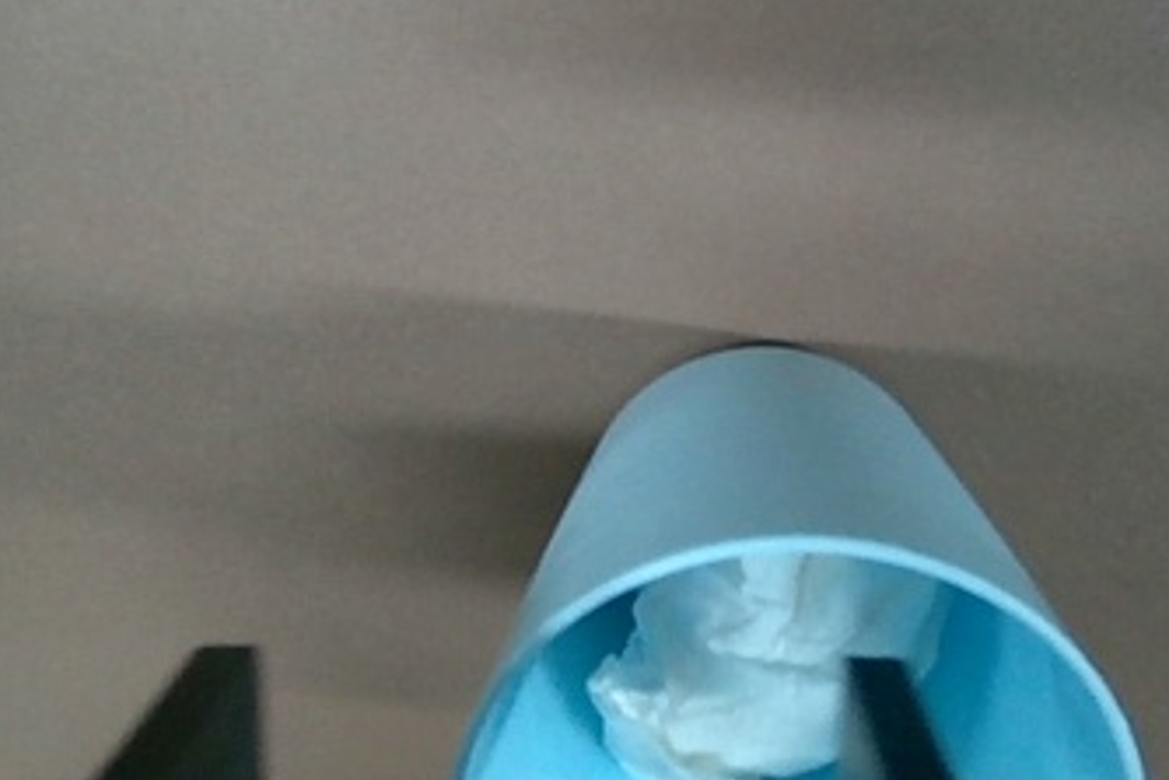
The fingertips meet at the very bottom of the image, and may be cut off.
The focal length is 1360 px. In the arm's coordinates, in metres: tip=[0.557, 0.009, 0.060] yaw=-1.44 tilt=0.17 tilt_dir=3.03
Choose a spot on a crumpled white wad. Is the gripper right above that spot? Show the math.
Crumpled white wad: at (729, 697)
Where the gripper would land: (569, 630)
Gap right in the picture ≈ 0.022 m
Gap up in the picture ≈ -0.006 m
Picture right, in the arm's axes = (cos(yaw), sin(yaw)) = (cos(-1.44), sin(-1.44)) = (0.130, -0.991)
Picture up, in the arm's axes = (-sin(yaw), cos(yaw)) = (0.991, 0.130)
Move = gap right × picture right + gap up × picture up = 0.022 × (0.130, -0.991) + (-0.006) × (0.991, 0.130) = (-0.003, -0.023) m
Target = tip + move = (0.557, 0.009) + (-0.003, -0.023) = (0.554, -0.014) m
Length of the move = √((-0.003)² + (-0.023)²) = 0.023 m
Lined up (within 0.02 m)? 0.023 ≥ 0.02, so no
